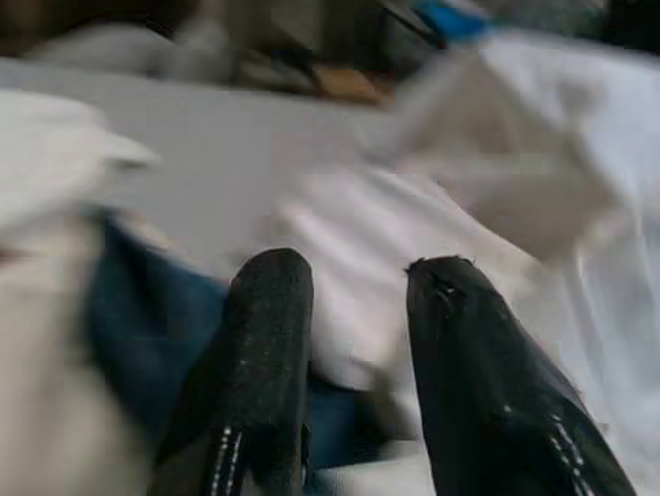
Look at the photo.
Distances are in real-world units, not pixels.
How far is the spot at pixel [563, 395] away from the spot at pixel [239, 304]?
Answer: Roughly 45mm.
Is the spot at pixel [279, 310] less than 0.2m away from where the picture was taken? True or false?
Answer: True.
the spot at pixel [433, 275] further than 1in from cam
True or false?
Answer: True.
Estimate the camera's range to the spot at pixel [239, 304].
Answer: Roughly 77mm.
